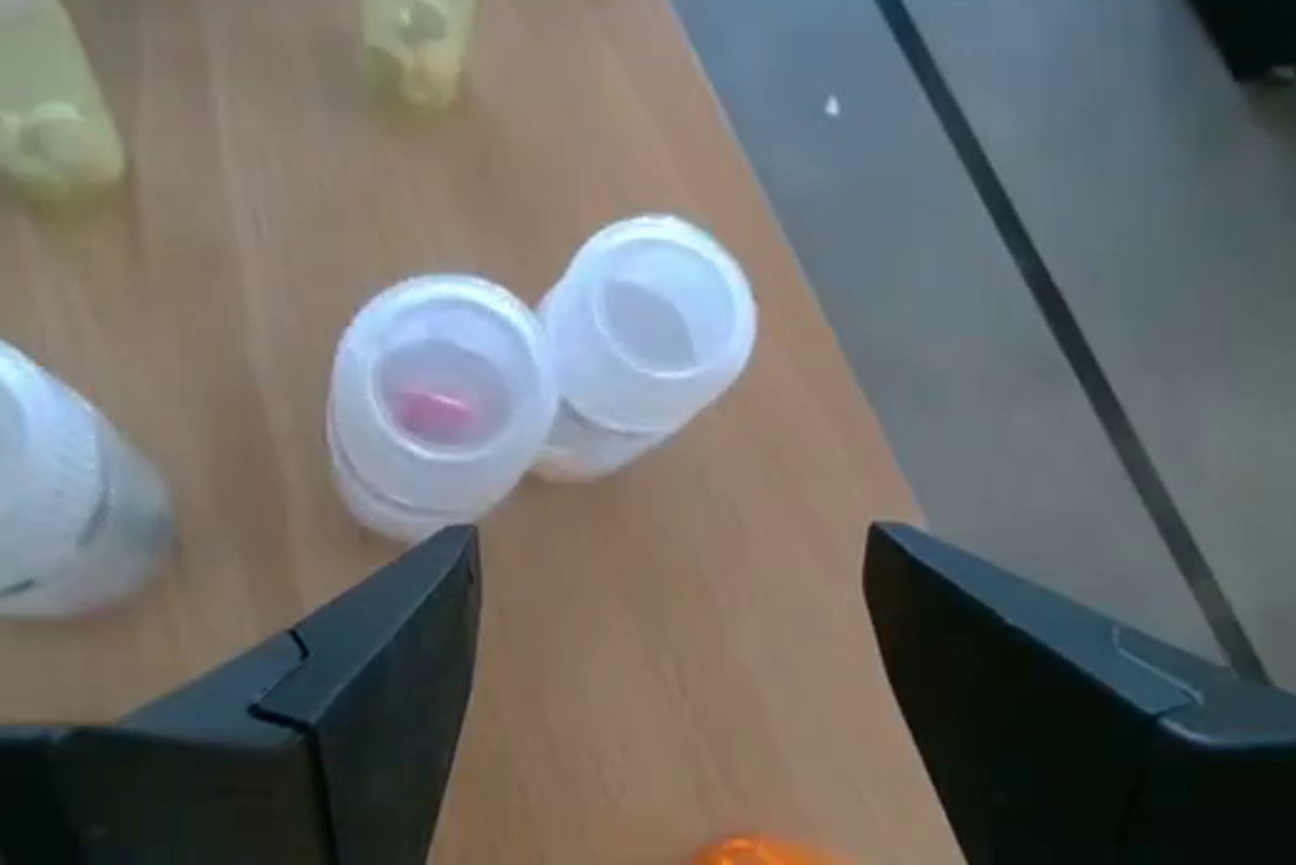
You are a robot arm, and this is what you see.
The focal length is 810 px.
If pixels are streamed from the bottom row upward, does the yellow-green bottle near <402, 33> arrive before the white cap near <439, 395>?
No
If you kept only the pixel columns with index below width / 2, would the white cap near <439, 395> still be visible?
Yes
When the yellow-green bottle near <402, 33> is dragged toward the photo's centre, which side of it trails, left or right?
Left
